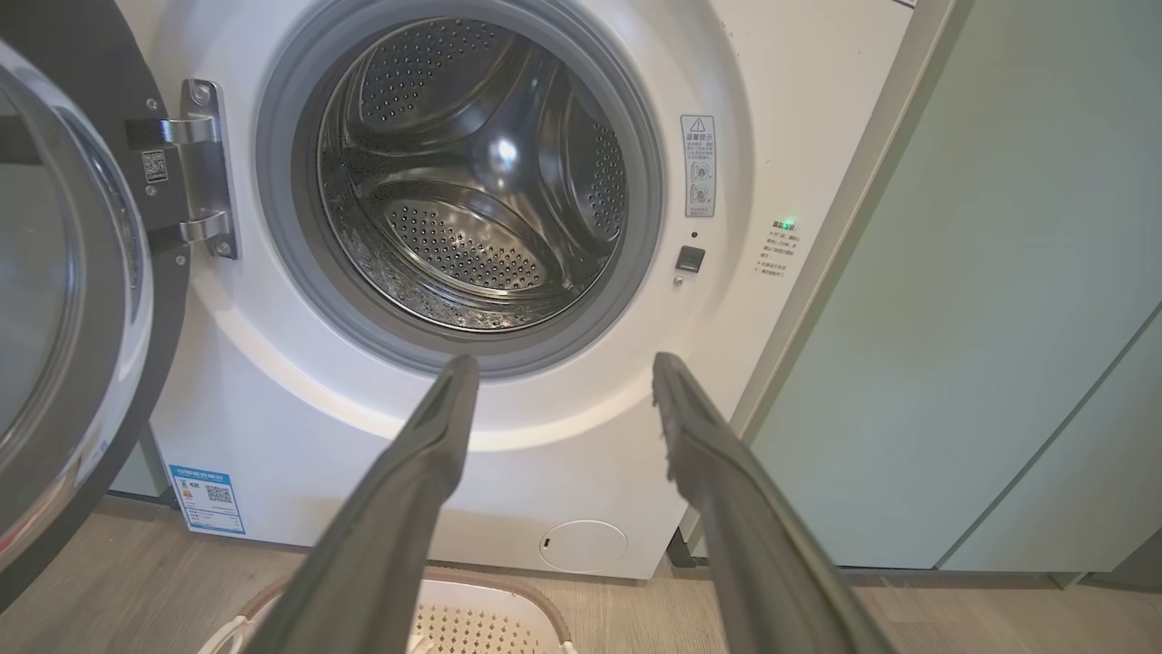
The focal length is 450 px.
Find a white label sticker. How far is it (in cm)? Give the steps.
Pixel: (695, 123)
Endpoints: (697, 116), (702, 216)
Apparent span = sqrt((702 - 697)^2 + (216 - 116)^2) = 100 px
Real span ≈ 8.0 cm
Depth = focal length * real span / apparent span = 450 * 8.0 / 100 = 36.0 cm
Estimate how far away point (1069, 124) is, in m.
0.35
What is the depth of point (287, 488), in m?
0.50
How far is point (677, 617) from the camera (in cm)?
60.8
